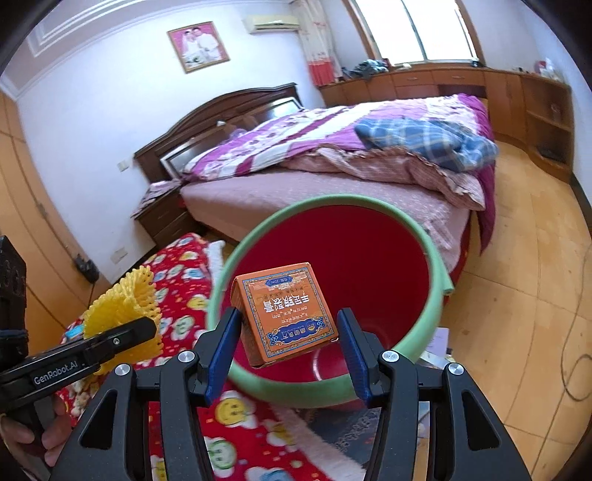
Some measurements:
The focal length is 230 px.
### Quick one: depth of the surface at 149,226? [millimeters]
The camera is 1585 mm from the surface at 149,226.

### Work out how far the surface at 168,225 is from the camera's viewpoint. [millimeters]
Maybe 1678 mm.

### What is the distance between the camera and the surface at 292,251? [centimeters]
That's 31.9 cm.

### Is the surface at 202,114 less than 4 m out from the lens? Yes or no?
Yes.

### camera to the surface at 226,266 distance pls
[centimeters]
Estimated at 27.8 cm.

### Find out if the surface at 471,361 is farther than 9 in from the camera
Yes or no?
Yes.

